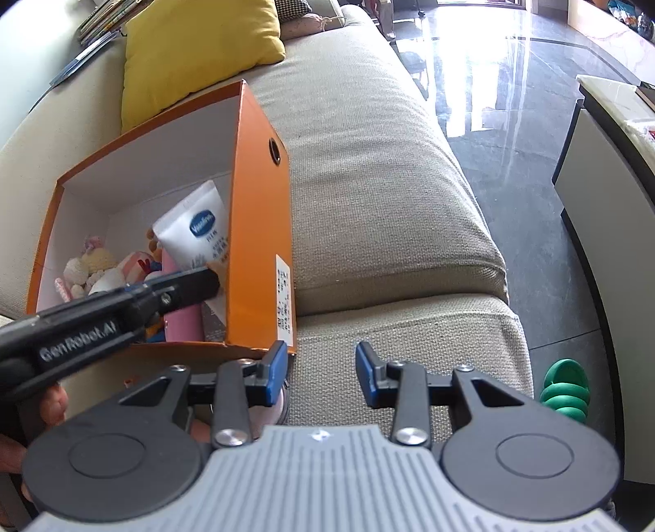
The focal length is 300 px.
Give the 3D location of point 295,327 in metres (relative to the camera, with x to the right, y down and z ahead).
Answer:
(-0.023, 0.043, 0.266)

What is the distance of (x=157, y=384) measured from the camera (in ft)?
0.243

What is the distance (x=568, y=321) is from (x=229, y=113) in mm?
734

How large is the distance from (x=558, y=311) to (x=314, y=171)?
607mm

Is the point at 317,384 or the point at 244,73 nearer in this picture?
the point at 317,384

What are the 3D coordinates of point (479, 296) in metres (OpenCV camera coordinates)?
(0.148, 0.018, 0.262)

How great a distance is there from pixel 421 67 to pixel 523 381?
4.508ft

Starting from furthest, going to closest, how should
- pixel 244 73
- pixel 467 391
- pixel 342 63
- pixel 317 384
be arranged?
pixel 244 73 > pixel 342 63 > pixel 317 384 > pixel 467 391

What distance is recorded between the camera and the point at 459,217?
27.9 cm

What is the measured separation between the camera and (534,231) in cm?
62.8

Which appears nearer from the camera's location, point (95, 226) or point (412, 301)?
point (412, 301)

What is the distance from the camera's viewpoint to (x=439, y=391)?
0.087 meters

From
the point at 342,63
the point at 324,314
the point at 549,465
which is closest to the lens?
the point at 549,465

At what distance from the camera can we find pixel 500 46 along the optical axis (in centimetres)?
103.8

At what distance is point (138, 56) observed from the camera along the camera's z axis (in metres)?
0.523

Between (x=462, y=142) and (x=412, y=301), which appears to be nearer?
(x=412, y=301)

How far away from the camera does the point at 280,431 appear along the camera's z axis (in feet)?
0.201

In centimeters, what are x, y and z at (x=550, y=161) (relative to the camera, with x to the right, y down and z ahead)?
(68.8, -34.8, 68.8)

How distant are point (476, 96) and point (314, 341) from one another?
1.131 metres

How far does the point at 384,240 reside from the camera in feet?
0.905

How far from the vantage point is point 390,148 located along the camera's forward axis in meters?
0.322

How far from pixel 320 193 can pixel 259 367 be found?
9.45 inches

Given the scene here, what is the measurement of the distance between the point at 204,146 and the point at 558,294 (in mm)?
733
